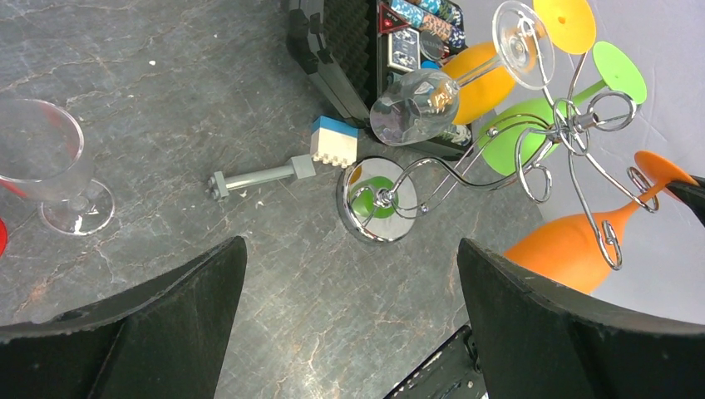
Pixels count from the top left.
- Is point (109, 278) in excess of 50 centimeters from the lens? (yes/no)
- no
